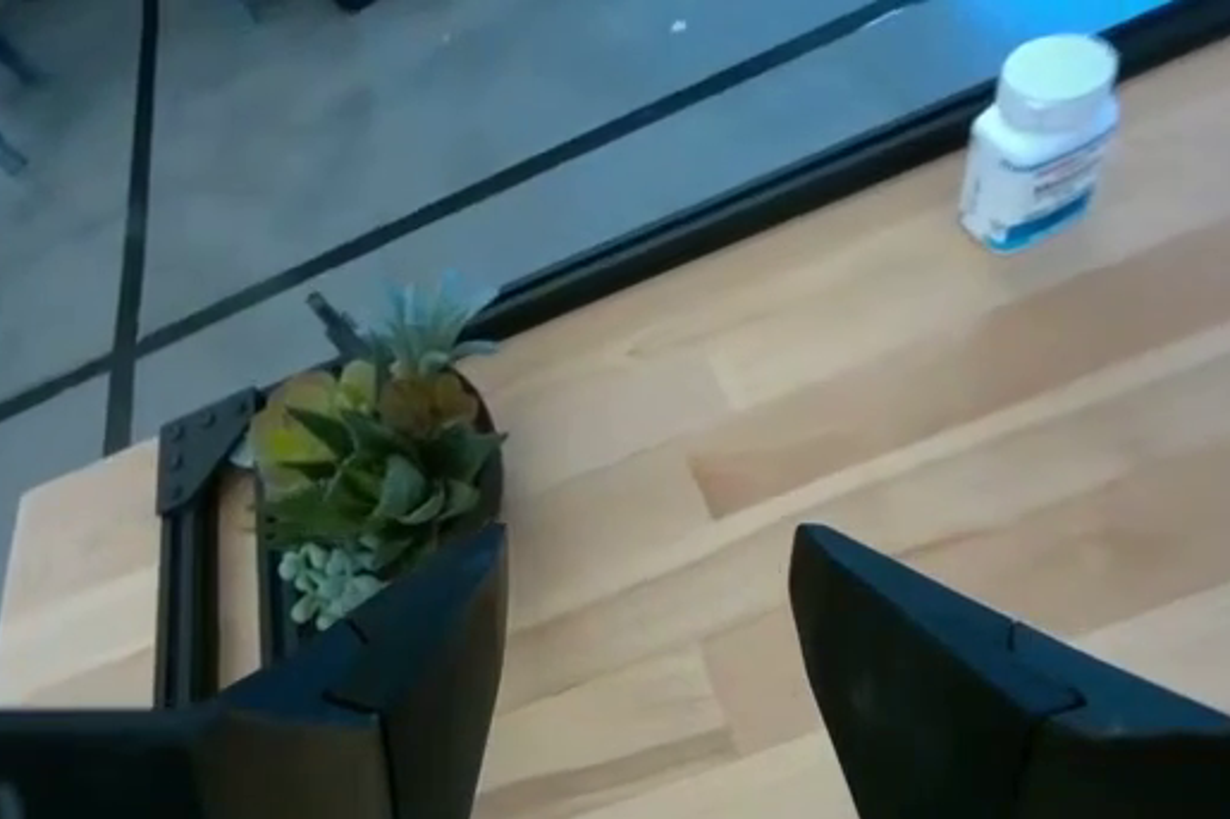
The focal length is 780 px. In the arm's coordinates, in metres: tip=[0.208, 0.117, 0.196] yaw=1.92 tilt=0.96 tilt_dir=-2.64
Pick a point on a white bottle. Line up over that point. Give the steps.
White bottle: pixel (1040, 134)
Where the gripper would land: (734, 803)
Error right in the image ≈ 0.155 m
Error up in the image ≈ 0.232 m
Image right, in the arm's axes = (cos(yaw), sin(yaw)) = (cos(1.92), sin(1.92)) = (-0.342, 0.940)
Image up, in the arm's axes = (-sin(yaw), cos(yaw)) = (-0.940, -0.342)
Move = error right × image right + error up × image up = 0.155 × (-0.342, 0.940) + 0.232 × (-0.940, -0.342) = (-0.271, 0.066) m
Target = tip + move = (0.208, 0.117) + (-0.271, 0.066) = (-0.063, 0.183) m
Distance to move = √((-0.271)² + 0.066²) = 0.279 m
Already lined up (within 0.02 m)? 0.279 ≥ 0.02, so no
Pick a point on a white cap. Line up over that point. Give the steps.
White cap: pixel (1061, 68)
Where the gripper would land: (734, 803)
Error right in the image ≈ 0.164 m
Error up in the image ≈ 0.248 m
Image right, in the arm's axes = (cos(yaw), sin(yaw)) = (cos(1.92), sin(1.92)) = (-0.342, 0.940)
Image up, in the arm's axes = (-sin(yaw), cos(yaw)) = (-0.940, -0.342)
Move = error right × image right + error up × image up = 0.164 × (-0.342, 0.940) + 0.248 × (-0.940, -0.342) = (-0.289, 0.069) m
Target = tip + move = (0.208, 0.117) + (-0.289, 0.069) = (-0.081, 0.186) m
Distance to move = √((-0.289)² + 0.069²) = 0.297 m
Already lined up (within 0.02 m)? 0.297 ≥ 0.02, so no
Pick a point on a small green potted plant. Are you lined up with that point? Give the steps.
Small green potted plant: pixel (376, 440)
Where the gripper would land: (734, 803)
Error right in the image ≈ -0.115 m
Error up in the image ≈ 0.115 m
Image right, in the arm's axes = (cos(yaw), sin(yaw)) = (cos(1.92), sin(1.92)) = (-0.342, 0.940)
Image up, in the arm's axes = (-sin(yaw), cos(yaw)) = (-0.940, -0.342)
Move = error right × image right + error up × image up = -0.115 × (-0.342, 0.940) + 0.115 × (-0.940, -0.342) = (-0.069, -0.147) m
Target = tip + move = (0.208, 0.117) + (-0.069, -0.147) = (0.139, -0.030) m
Distance to move = √((-0.069)² + (-0.147)²) = 0.162 m
Lined up (within 0.02 m)? 0.162 ≥ 0.02, so no
